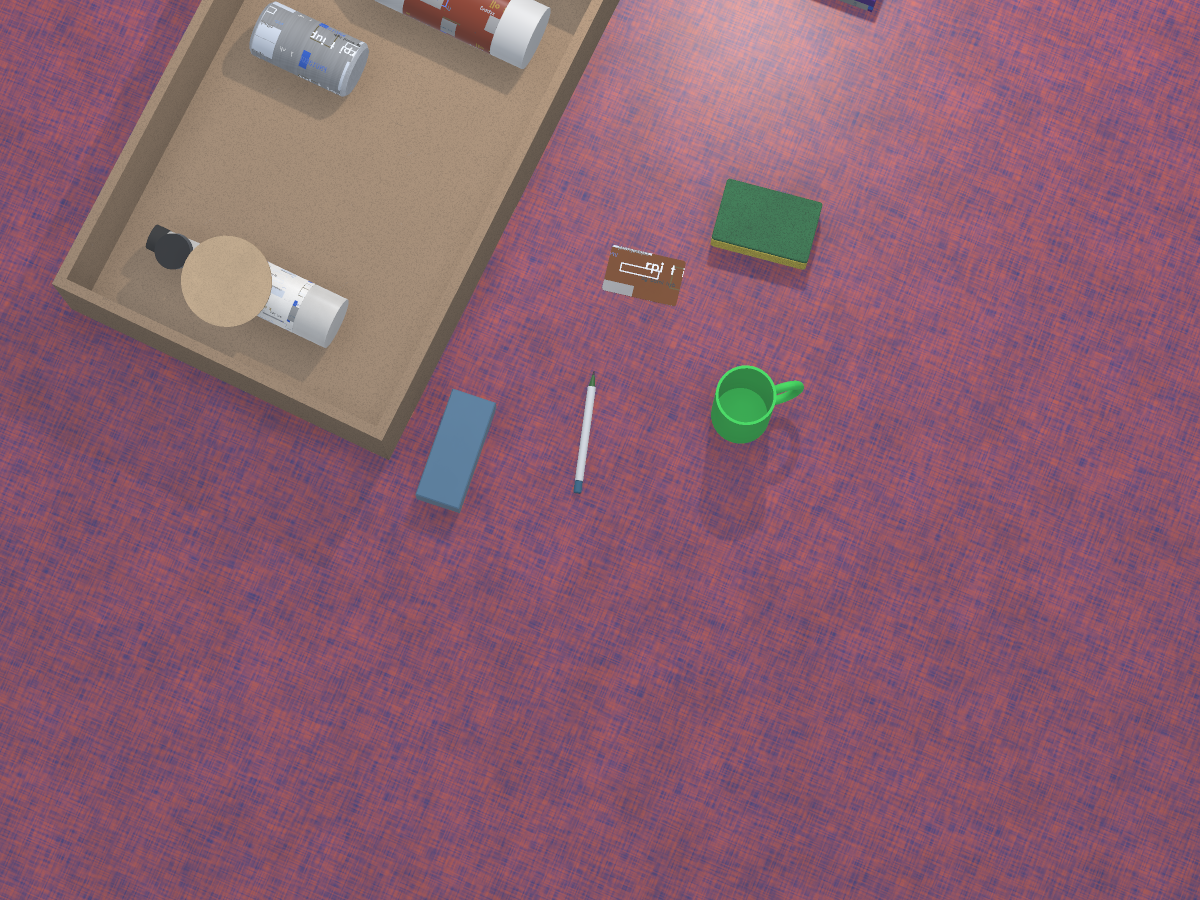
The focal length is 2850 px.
> Give me the range from the camera to the card near (x=644, y=275).
A. 323 cm B. 195 cm
A. 323 cm
> Measure how far the pen near (x=585, y=436) and the card near (x=644, y=275) are from each other.
A. 20 cm B. 40 cm
A. 20 cm
> What's the camera depth reading for the mug near (x=748, y=403)?
A. 320 cm B. 457 cm
A. 320 cm
> Give an estimate of the distance between the sponge near (x=766, y=224) and the mug near (x=748, y=403).
A. 20 cm B. 11 cm C. 37 cm
A. 20 cm
> How much distance separates the camera from the sponge near (x=766, y=224)?
A. 320 cm B. 641 cm
A. 320 cm
> What's the 3D distance the spot at (x=830, y=867) to the spot at (x=471, y=126)?
A. 56 cm B. 93 cm C. 152 cm
B. 93 cm
> is the camera less than 200 cm away from the spot at (x=1186, y=99)
A. Yes B. No
B. No
> Let me know whether the spot at (x=471, y=126) is farther from the camera than 150 cm.
A. No B. Yes
B. Yes
